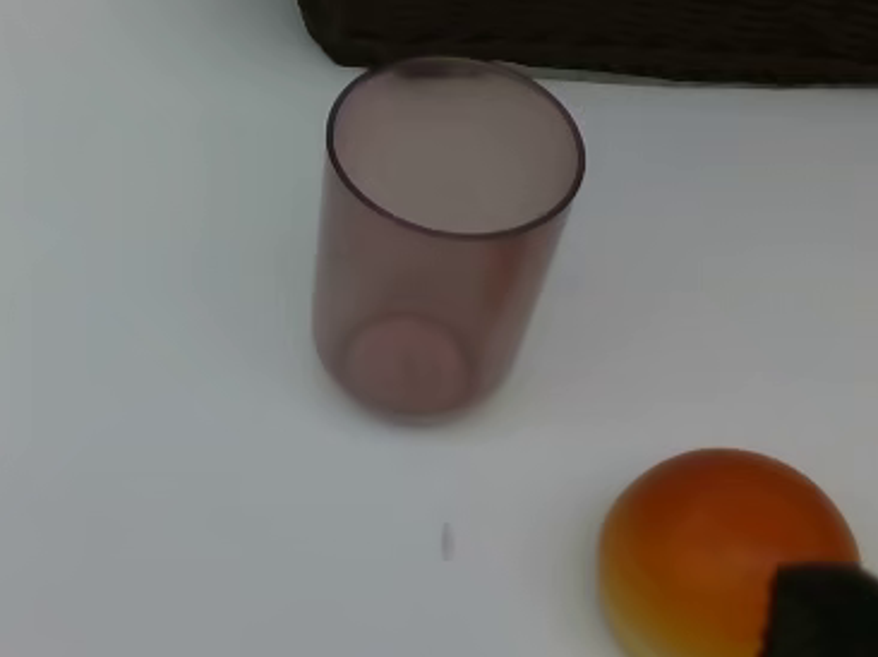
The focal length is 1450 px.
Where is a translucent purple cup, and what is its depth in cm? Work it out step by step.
Pixel: (456, 159)
Opposite edges: (435, 418), (462, 60)
Size in pixels = √((462 − 435)² + (418 − 60)²) = 359 px
Physical size ≈ 10.9 cm
Distance = focal length × physical size ÷ size in pixels = 1450 × 10.9 ÷ 359 = 44.0 cm
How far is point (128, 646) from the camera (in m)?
0.406
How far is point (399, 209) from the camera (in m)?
0.447
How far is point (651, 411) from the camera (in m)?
0.466
